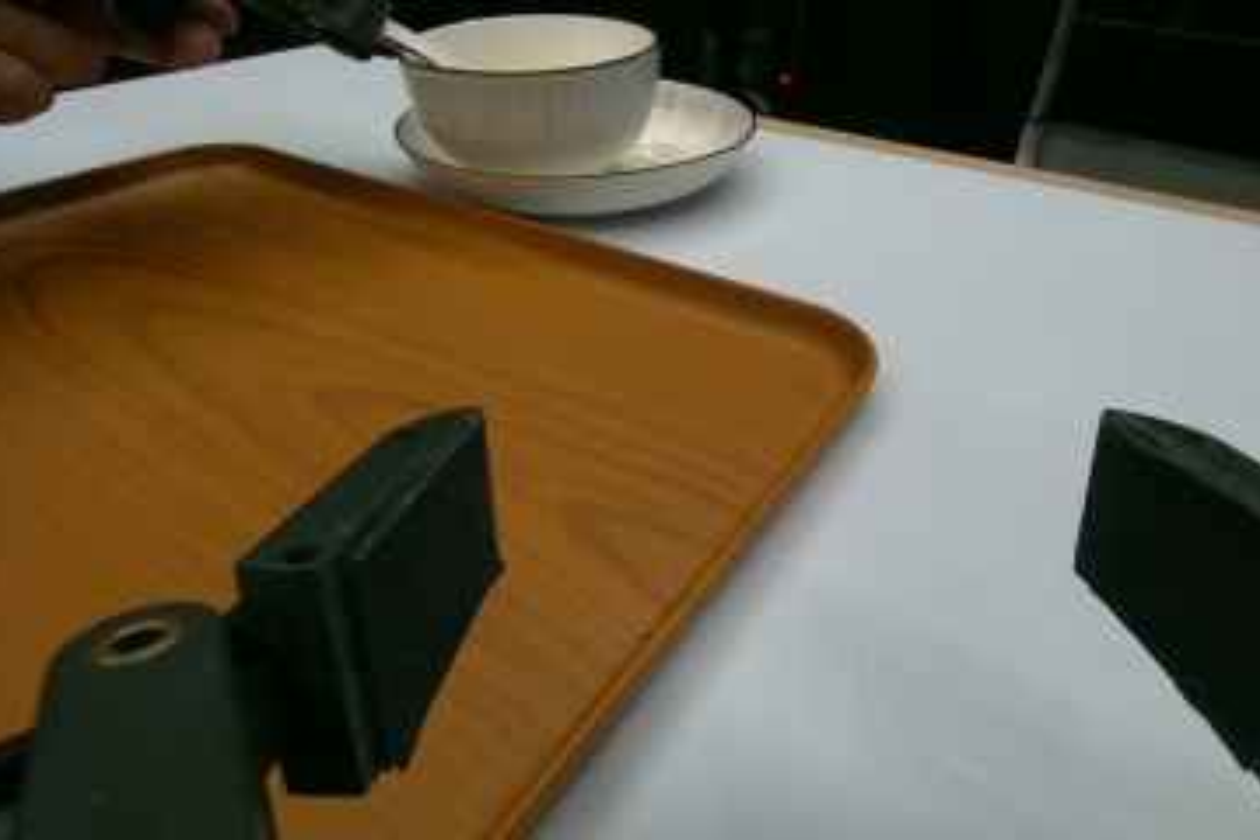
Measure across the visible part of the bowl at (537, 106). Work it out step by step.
Physical size ≈ 10.3 cm
Edge pixels: (411, 94), (652, 94)
Size in the image = 652 - 411 = 241 px
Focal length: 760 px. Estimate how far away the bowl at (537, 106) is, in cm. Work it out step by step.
Distance = focal length × physical size / size in the image = 760 × 10.3 / 241 = 32.5 cm
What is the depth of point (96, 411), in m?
0.229
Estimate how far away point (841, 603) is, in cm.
18.3
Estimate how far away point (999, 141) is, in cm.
157.6
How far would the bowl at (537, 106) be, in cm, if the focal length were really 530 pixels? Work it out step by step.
Distance = focal length × physical size / size in the image = 530 × 10.3 / 241 = 22.7 cm
